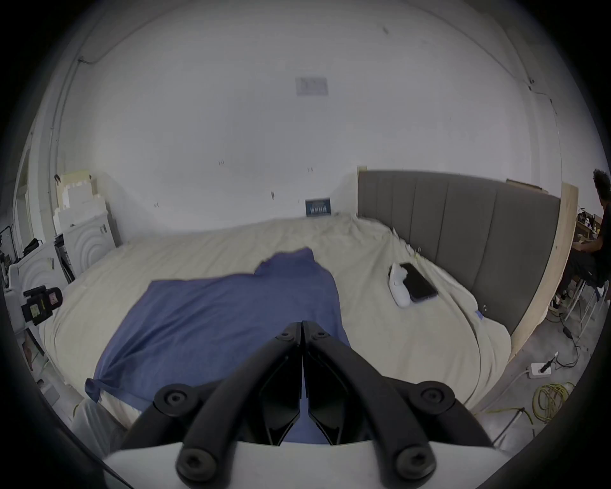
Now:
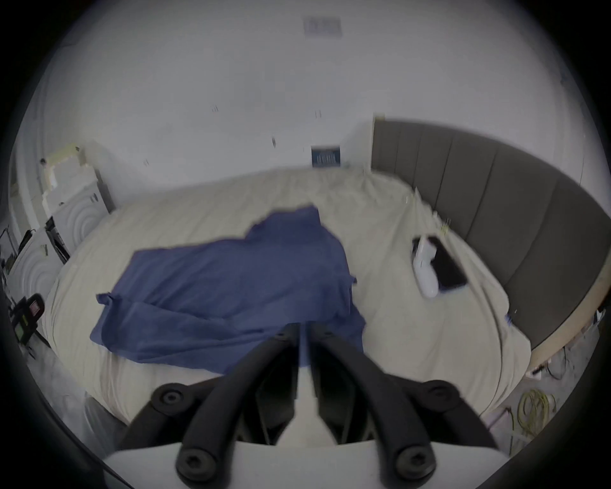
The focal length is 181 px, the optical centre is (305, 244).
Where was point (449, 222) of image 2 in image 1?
[419, 250]
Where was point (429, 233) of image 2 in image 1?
[403, 261]
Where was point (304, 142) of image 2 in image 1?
[298, 196]
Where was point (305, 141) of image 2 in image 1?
[299, 195]
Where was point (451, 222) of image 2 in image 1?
[421, 250]
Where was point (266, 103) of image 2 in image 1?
[266, 160]
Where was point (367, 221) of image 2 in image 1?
[351, 258]
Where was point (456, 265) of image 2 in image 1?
[427, 282]
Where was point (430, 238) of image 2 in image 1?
[404, 264]
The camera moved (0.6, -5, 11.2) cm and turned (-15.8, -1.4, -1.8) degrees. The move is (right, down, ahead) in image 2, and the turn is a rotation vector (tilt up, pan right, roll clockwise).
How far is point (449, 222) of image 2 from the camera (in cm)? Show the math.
Match in image 1: (419, 250)
Lens distortion: too large to triangulate
Depth ≈ 39.2 cm
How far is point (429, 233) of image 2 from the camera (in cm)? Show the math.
Match in image 1: (403, 261)
Lens distortion: too large to triangulate
Depth ≈ 39.6 cm
